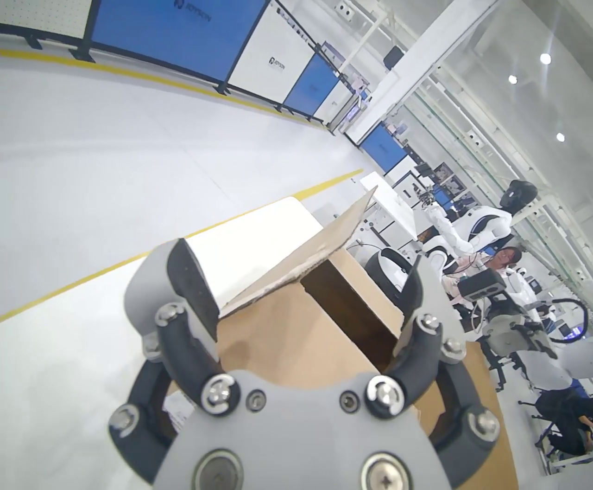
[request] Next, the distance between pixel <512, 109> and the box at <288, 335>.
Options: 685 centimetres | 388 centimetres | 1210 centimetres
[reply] 685 centimetres
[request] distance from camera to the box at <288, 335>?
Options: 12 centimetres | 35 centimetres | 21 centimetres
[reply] 21 centimetres
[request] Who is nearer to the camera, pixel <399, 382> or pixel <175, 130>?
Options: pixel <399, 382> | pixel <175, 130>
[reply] pixel <399, 382>
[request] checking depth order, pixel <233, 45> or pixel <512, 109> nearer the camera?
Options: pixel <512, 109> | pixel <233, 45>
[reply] pixel <233, 45>
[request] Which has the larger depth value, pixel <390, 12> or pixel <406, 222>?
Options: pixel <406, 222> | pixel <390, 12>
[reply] pixel <390, 12>
